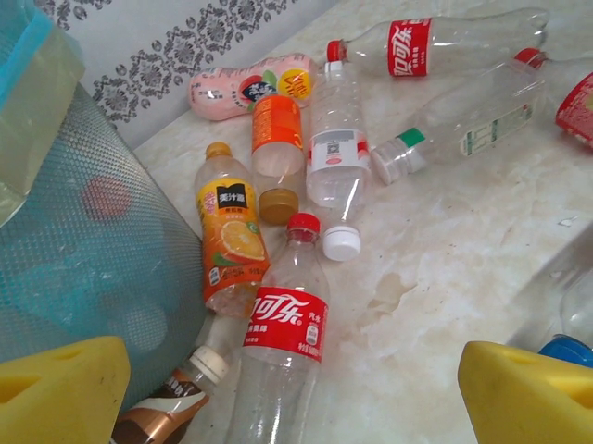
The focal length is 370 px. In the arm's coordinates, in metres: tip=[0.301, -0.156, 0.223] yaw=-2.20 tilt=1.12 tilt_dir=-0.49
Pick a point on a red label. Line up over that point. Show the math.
Red label: at (285, 324)
Going straight down, the gripper lands: below the image
Error right in the image ~ -0.046 m
Error up in the image ~ 0.070 m
Image right, in the arm's axes = (cos(yaw), sin(yaw)) = (cos(-2.20), sin(-2.20)) = (-0.589, -0.808)
Image up, in the arm's axes = (-sin(yaw), cos(yaw)) = (0.808, -0.589)
Move = error right * image right + error up * image up = -0.046 * (-0.589, -0.808) + 0.070 * (0.808, -0.589) = (0.084, -0.004) m
Target = tip + move = (0.301, -0.156) + (0.084, -0.004) = (0.385, -0.160) m
Distance to move = sqrt(0.084**2 + (-0.004)**2) = 0.084 m
Lined up already (within 0.02 m)? 0.084 >= 0.02, so no
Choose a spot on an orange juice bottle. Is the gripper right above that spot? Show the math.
Orange juice bottle: at (230, 236)
Going straight down, the gripper lands: below the image
Error right in the image ~ -0.098 m
Error up in the image ~ 0.155 m
Image right, in the arm's axes = (cos(yaw), sin(yaw)) = (cos(-2.20), sin(-2.20)) = (-0.589, -0.808)
Image up, in the arm's axes = (-sin(yaw), cos(yaw)) = (0.808, -0.589)
Move = error right * image right + error up * image up = -0.098 * (-0.589, -0.808) + 0.155 * (0.808, -0.589) = (0.183, -0.012) m
Target = tip + move = (0.301, -0.156) + (0.183, -0.012) = (0.484, -0.168) m
Distance to move = sqrt(0.183**2 + (-0.012)**2) = 0.183 m
Lined up (within 0.02 m)? 0.183 >= 0.02, so no
